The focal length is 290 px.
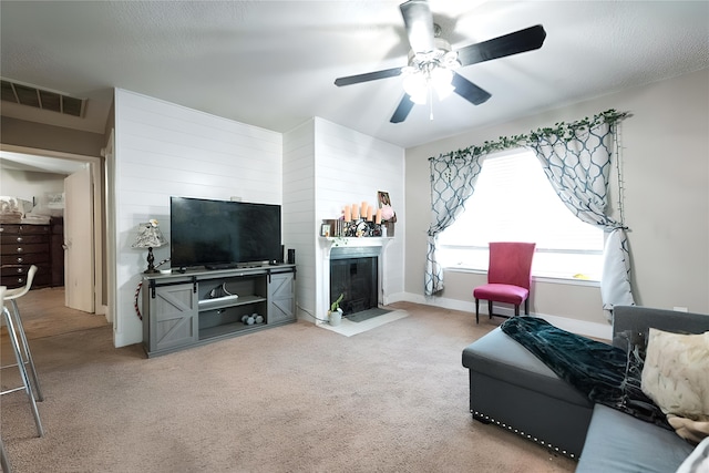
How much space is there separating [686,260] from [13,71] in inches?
252

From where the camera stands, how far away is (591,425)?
1.22 meters

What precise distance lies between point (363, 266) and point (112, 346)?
3059 millimetres

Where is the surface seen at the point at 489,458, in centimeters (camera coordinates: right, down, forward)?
(69, 113, 149)

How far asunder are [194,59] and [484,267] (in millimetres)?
4110

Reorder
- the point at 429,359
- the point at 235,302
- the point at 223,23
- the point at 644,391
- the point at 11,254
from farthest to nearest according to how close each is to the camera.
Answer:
the point at 11,254, the point at 235,302, the point at 429,359, the point at 223,23, the point at 644,391

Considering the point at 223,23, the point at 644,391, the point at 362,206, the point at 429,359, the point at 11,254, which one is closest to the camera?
the point at 644,391

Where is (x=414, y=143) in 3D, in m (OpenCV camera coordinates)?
(0.99, -1.52, 4.79)

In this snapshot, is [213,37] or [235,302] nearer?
[213,37]

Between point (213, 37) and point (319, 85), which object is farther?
point (319, 85)

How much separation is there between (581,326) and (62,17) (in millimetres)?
5357

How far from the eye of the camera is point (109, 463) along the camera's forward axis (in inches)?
57.4

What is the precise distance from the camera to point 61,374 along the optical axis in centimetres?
237

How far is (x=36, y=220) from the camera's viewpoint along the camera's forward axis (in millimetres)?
6023

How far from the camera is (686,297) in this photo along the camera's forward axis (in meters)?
2.78

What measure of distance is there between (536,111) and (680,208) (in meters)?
1.72

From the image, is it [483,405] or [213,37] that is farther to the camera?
[213,37]

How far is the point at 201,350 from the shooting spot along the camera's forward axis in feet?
9.53

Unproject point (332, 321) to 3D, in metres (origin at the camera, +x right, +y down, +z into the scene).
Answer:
(-0.27, 1.07, 3.65)

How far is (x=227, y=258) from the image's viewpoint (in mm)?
3355

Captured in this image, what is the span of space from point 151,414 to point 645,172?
473 centimetres

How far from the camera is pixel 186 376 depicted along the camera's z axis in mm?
2367

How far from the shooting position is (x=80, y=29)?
209cm
